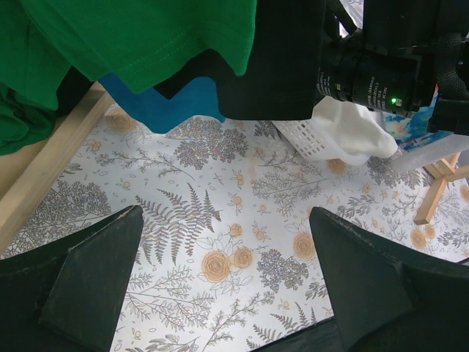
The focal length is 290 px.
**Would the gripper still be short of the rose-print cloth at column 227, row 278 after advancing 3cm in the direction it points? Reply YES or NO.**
YES

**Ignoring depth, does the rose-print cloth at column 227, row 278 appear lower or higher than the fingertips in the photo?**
lower

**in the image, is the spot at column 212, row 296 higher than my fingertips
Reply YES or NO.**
NO

